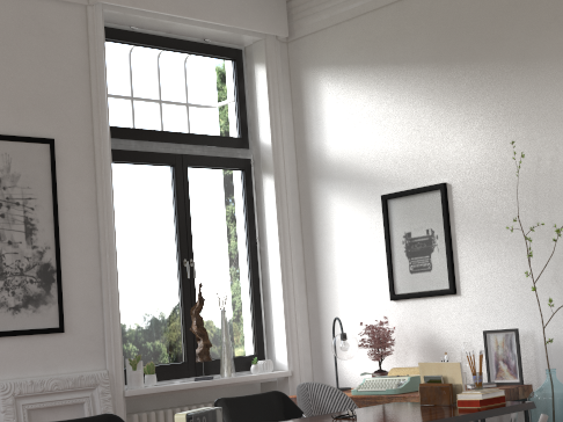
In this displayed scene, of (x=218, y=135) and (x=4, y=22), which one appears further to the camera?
(x=218, y=135)

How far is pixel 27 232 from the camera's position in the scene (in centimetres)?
695

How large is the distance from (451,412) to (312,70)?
4.07 metres

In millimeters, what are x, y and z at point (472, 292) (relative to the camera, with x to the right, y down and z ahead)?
(1354, 581, 7222)

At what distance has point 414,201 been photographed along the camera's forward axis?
7.64 meters

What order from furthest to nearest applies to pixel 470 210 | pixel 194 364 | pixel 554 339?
pixel 194 364 → pixel 470 210 → pixel 554 339

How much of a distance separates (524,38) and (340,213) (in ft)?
7.04

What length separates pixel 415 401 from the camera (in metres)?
6.57

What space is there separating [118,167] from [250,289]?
1.53 meters

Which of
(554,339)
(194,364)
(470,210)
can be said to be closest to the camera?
(554,339)

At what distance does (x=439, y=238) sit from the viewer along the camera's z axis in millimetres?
7443

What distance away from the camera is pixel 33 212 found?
23.0 feet

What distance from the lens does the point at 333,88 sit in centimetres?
834

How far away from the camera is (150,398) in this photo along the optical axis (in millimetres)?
7860

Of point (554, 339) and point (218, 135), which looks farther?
point (218, 135)

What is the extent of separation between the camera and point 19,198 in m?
6.94

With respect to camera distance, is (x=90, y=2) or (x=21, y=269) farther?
(x=90, y=2)

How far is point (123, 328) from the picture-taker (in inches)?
302

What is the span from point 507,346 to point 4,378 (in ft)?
10.8

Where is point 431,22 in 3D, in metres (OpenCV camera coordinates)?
(1.11, -1.40, 7.56)

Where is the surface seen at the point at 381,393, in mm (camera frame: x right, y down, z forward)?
(671, 1219, 6833)

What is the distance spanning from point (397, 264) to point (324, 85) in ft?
5.48

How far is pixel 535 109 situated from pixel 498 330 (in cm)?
151
